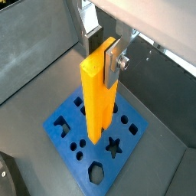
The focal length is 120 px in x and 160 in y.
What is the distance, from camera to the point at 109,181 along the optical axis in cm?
29.5

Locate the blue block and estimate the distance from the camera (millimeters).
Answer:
(96, 155), 321 millimeters

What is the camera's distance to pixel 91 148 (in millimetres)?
328

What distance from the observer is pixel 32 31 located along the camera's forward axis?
0.476m

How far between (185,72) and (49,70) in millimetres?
479

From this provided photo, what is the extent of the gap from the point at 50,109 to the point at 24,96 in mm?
120

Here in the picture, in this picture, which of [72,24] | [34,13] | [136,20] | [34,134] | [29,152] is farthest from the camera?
[72,24]

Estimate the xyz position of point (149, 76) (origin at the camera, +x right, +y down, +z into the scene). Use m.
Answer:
(0.175, -0.051, 0.386)

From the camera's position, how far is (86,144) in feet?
1.093

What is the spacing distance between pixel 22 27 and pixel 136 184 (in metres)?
0.571

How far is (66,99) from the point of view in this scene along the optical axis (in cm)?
39.3

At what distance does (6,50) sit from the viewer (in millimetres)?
438

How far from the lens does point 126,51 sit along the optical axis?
0.414 metres

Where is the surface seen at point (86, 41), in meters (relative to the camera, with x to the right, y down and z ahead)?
(-0.009, -0.045, 0.126)

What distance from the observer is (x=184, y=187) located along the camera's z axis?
0.303 metres

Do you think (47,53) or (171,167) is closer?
(171,167)

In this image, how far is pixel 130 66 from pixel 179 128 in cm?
21.5

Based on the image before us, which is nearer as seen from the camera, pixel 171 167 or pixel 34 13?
pixel 171 167
